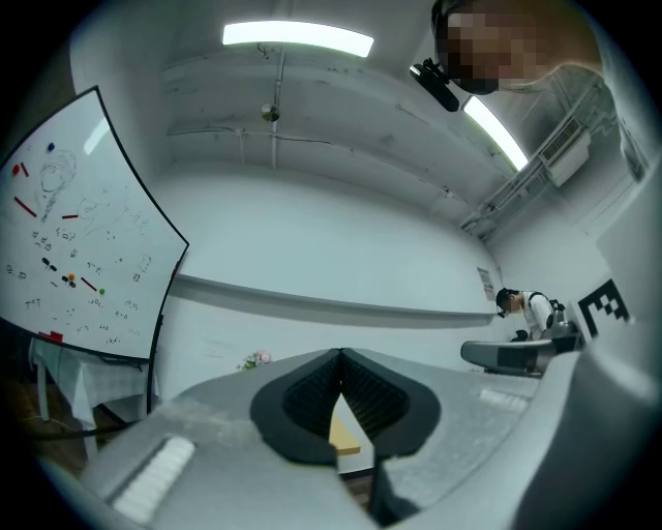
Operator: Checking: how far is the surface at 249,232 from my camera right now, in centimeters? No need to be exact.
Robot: About 118 centimeters.
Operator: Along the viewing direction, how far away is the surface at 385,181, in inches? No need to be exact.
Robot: About 71 inches.
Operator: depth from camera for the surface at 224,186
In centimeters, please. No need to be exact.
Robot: About 135 centimeters.
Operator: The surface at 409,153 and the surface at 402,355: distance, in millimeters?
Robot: About 2205 millimeters.
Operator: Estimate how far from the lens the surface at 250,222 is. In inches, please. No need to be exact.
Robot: About 48 inches.
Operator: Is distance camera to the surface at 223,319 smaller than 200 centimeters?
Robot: Yep.
